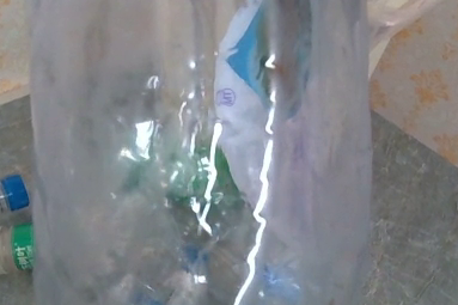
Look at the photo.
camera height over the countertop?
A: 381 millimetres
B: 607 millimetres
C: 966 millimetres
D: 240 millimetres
A
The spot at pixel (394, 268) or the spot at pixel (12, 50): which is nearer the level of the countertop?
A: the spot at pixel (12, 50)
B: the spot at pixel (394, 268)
B
